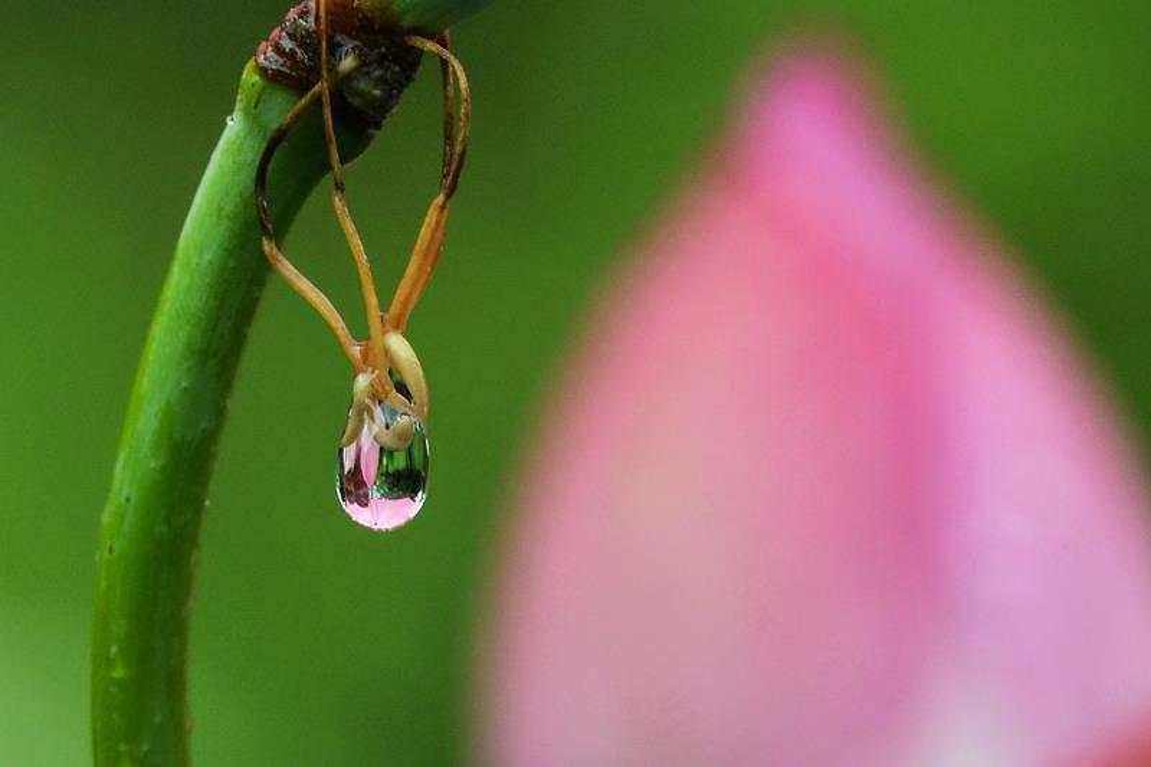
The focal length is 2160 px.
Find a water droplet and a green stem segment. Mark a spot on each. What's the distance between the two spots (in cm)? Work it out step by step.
Water droplet: pixel (383, 472), depth ≈ 14.7 cm
Green stem segment: pixel (184, 433), depth ≈ 13.7 cm
Gap across the image ≈ 1.2 cm
Depth gap = 14.7 − 13.7 = 1.0 cm
Total distance = √(gap across the image² + depth gap²) = √(1.2² + 1.0²) = 1.6 cm
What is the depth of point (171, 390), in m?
0.138
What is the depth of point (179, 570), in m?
0.138
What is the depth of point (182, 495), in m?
0.137
